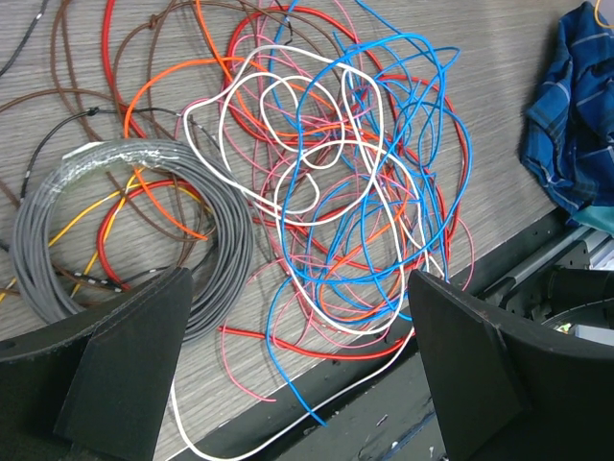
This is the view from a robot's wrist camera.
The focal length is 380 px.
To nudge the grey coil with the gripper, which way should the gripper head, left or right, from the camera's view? left
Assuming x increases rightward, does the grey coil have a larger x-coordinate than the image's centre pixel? no
